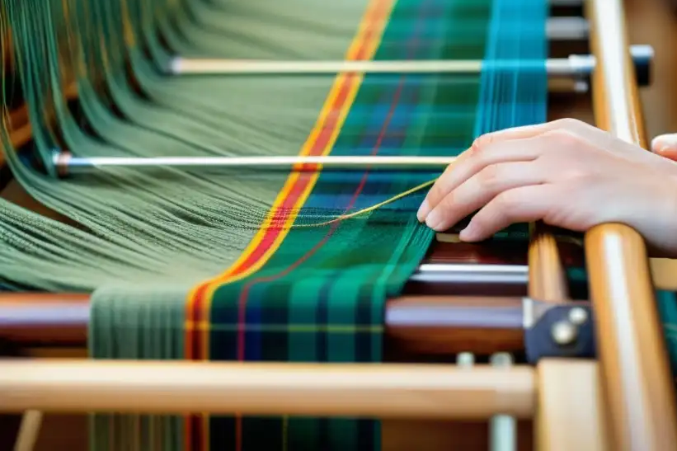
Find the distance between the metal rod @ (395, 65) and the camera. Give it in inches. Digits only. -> 48.9
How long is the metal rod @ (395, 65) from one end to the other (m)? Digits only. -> 0.350
